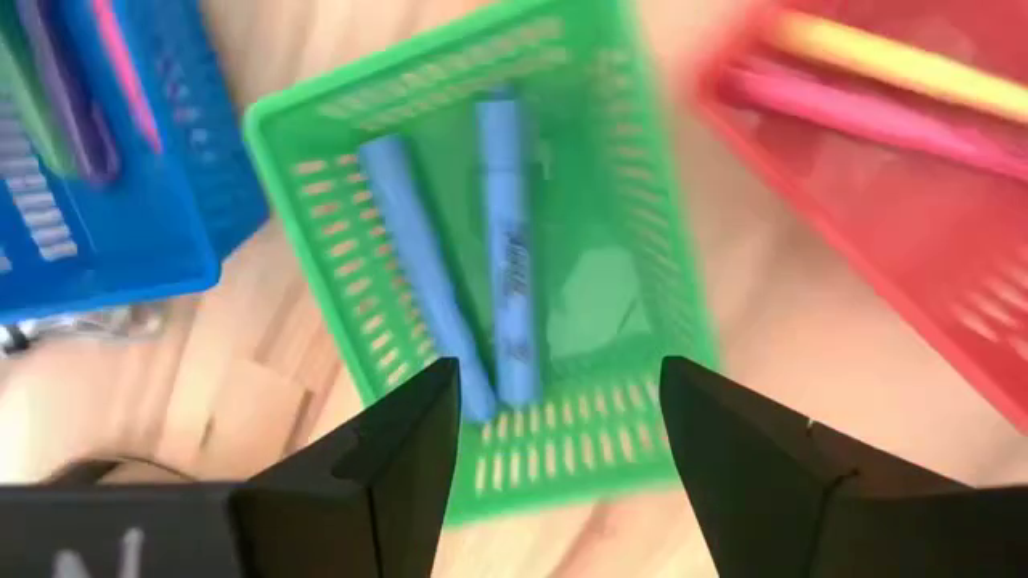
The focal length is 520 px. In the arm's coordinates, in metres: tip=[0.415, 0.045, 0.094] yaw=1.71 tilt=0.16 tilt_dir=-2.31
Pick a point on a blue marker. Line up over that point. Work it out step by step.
Blue marker: at (383, 154)
Going straight down, the gripper lands at: (570, 282)
Error right in the picture ~ -0.067 m
Error up in the picture ~ 0.050 m
Picture right, in the arm's axes = (cos(yaw), sin(yaw)) = (cos(1.71), sin(1.71)) = (-0.139, 0.990)
Picture up, in the arm's axes = (-sin(yaw), cos(yaw)) = (-0.990, -0.139)
Move = error right * picture right + error up * picture up = -0.067 * (-0.139, 0.990) + 0.050 * (-0.990, -0.139) = (-0.040, -0.073) m
New position = tip + move = (0.415, 0.045) + (-0.040, -0.073) = (0.375, -0.028) m
Distance to move = sqrt((-0.040)**2 + (-0.073)**2) = 0.083 m
Already lined up (within 0.02 m)? 0.083 >= 0.02, so no
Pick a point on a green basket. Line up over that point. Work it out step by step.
Green basket: at (575, 448)
Going straight down, the gripper lands at: (570, 282)
Error right in the picture ~ 0.003 m
Error up in the picture ~ -0.056 m
Picture right, in the arm's axes = (cos(yaw), sin(yaw)) = (cos(1.71), sin(1.71)) = (-0.139, 0.990)
Picture up, in the arm's axes = (-sin(yaw), cos(yaw)) = (-0.990, -0.139)
Move = error right * picture right + error up * picture up = 0.003 * (-0.139, 0.990) + (-0.056) * (-0.990, -0.139) = (0.055, 0.011) m
New position = tip + move = (0.415, 0.045) + (0.055, 0.011) = (0.470, 0.056) m
Distance to move = sqrt(0.055**2 + 0.011**2) = 0.056 m
Already lined up (within 0.02 m)? 0.056 >= 0.02, so no
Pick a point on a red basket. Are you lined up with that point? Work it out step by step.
Red basket: at (922, 217)
Going straight down, the gripper lands at: (570, 282)
Error right in the picture ~ 0.129 m
Error up in the picture ~ 0.026 m
Picture right, in the arm's axes = (cos(yaw), sin(yaw)) = (cos(1.71), sin(1.71)) = (-0.139, 0.990)
Picture up, in the arm's axes = (-sin(yaw), cos(yaw)) = (-0.990, -0.139)
Move = error right * picture right + error up * picture up = 0.129 * (-0.139, 0.990) + 0.026 * (-0.990, -0.139) = (-0.044, 0.124) m
New position = tip + move = (0.415, 0.045) + (-0.044, 0.124) = (0.371, 0.169) m
Distance to move = sqrt((-0.044)**2 + 0.124**2) = 0.132 m
Lined up (within 0.02 m)? 0.132 >= 0.02, so no
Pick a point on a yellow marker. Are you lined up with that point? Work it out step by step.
Yellow marker: at (815, 39)
Going straight down, the gripper lands at: (570, 282)
Error right in the picture ~ 0.075 m
Error up in the picture ~ 0.083 m
Picture right, in the arm's axes = (cos(yaw), sin(yaw)) = (cos(1.71), sin(1.71)) = (-0.139, 0.990)
Picture up, in the arm's axes = (-sin(yaw), cos(yaw)) = (-0.990, -0.139)
Move = error right * picture right + error up * picture up = 0.075 * (-0.139, 0.990) + 0.083 * (-0.990, -0.139) = (-0.093, 0.063) m
New position = tip + move = (0.415, 0.045) + (-0.093, 0.063) = (0.322, 0.108) m
Distance to move = sqrt((-0.093)**2 + 0.063**2) = 0.112 m
Lined up (within 0.02 m)? 0.112 >= 0.02, so no
